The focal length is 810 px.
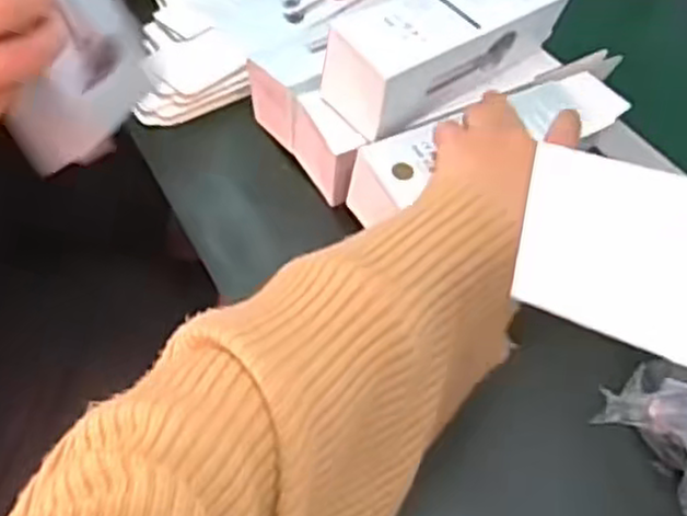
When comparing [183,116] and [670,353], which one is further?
[183,116]

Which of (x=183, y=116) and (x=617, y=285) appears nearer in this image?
(x=617, y=285)

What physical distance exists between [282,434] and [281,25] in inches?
18.63

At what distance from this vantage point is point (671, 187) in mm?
260

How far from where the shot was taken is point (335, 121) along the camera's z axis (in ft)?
1.792

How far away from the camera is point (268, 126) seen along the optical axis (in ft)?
2.041

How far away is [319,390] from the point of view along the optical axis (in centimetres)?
30.2

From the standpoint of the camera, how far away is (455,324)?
370mm

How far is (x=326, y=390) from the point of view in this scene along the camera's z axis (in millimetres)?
305

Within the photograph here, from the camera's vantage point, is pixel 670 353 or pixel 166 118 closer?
pixel 670 353

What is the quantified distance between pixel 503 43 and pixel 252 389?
354mm

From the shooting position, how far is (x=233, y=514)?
0.273 metres

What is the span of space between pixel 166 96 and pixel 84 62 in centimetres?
17.9

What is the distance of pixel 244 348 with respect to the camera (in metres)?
0.297

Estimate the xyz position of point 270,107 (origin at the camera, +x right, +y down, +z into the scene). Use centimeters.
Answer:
(-5.6, -11.4, 61.4)

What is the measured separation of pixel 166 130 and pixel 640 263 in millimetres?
461

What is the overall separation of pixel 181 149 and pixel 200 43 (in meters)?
0.095

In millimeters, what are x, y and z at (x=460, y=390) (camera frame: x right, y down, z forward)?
(57, 65, 399)

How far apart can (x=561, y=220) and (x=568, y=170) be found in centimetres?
1.7

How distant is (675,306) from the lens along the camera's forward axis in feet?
0.860

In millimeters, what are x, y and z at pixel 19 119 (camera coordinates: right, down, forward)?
(-215, -91, 525)
